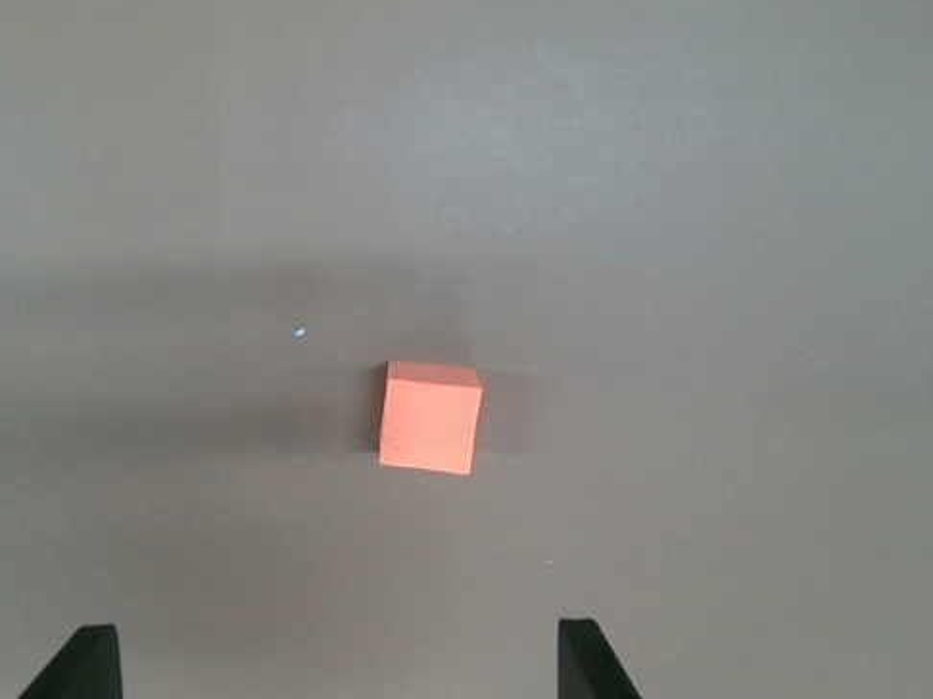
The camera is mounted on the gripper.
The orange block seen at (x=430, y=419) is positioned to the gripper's right.
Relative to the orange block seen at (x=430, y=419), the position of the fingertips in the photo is lower.
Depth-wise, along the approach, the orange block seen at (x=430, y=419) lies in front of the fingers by 33.2 cm.
